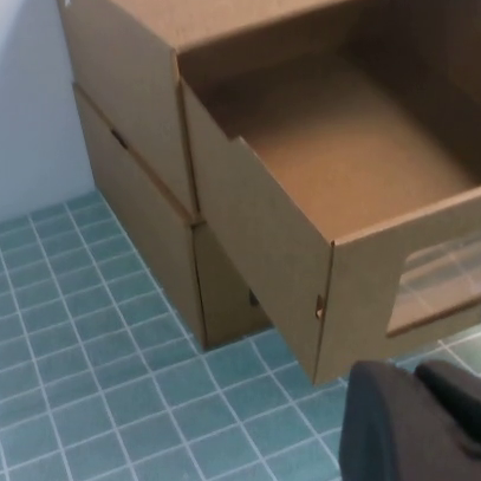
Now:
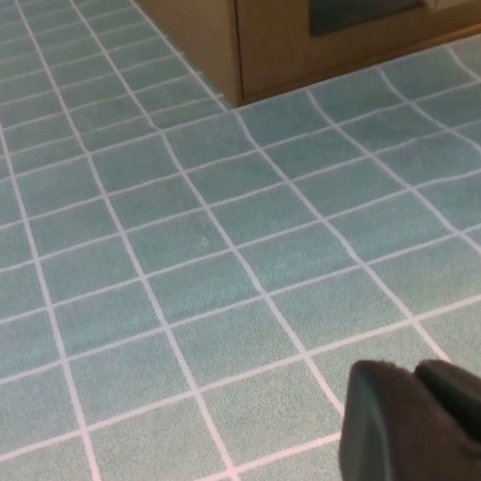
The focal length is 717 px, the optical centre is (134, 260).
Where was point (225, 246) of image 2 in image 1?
[199, 480]
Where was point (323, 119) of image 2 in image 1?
[262, 367]
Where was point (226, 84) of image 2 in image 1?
[195, 328]
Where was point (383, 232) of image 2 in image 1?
[300, 472]
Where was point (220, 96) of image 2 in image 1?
[191, 336]
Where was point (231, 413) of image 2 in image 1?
out of view
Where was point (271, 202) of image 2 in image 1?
[228, 442]
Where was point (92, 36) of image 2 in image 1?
[94, 264]
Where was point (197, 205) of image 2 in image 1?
[180, 441]
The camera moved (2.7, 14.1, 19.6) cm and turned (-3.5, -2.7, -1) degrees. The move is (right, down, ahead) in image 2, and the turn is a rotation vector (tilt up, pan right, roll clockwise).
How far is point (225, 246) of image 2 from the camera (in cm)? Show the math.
Same point in image 1: (199, 480)
Lens distortion: small
Without the rotation = (199, 480) rotated by (3.5, 2.7, 1) degrees = (228, 435)
Disparity in y = 435 - 246 = 189 px
Pixels from centre = 435 - 260 = 175 px
Depth = (focal length * move down - pixels from centre * move ahead) / disparity = (717 * 14.1 - 175 * 19.6) / 189 = (10109.7 - 3430) / 189 = 6679.7 / 189 = 35.3 cm
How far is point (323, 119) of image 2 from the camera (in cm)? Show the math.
Same point in image 1: (262, 367)
Lens distortion: small
Without the rotation = (262, 367) rotated by (3.5, 2.7, 1) degrees = (295, 326)
Disparity in y = 326 - 119 = 207 px
Pixels from centre = 326 - 260 = 66 px
Depth = (focal length * move down - pixels from centre * move ahead) / disparity = (717 * 14.1 - 66 * 19.6) / 207 = (10109.7 - 1293.6) / 207 = 8816.1 / 207 = 42.6 cm
